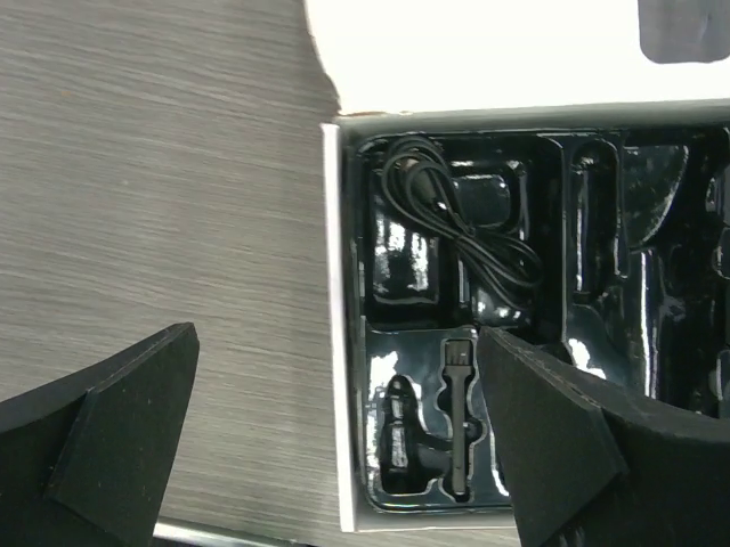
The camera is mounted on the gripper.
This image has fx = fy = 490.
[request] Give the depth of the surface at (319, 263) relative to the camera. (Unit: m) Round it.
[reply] About 0.30 m
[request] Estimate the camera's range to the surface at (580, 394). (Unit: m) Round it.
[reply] About 0.09 m
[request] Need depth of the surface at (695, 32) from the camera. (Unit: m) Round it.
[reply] About 0.24 m
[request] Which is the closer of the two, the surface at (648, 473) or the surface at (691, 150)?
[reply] The surface at (648, 473)
